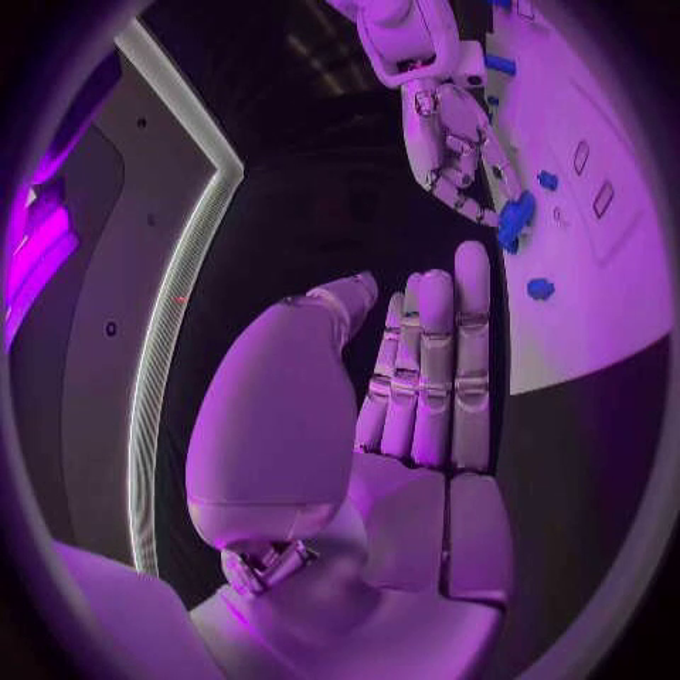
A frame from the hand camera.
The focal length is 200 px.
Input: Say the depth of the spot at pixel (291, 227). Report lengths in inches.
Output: 30.3 inches
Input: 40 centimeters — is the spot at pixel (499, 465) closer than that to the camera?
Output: Yes
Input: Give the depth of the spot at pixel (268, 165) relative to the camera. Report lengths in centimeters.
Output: 100.6 centimeters
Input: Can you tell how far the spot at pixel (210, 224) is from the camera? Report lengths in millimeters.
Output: 1005 millimeters
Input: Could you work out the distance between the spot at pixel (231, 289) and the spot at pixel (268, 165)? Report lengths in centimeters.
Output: 73.4 centimeters
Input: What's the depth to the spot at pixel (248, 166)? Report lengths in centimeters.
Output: 110.8 centimeters
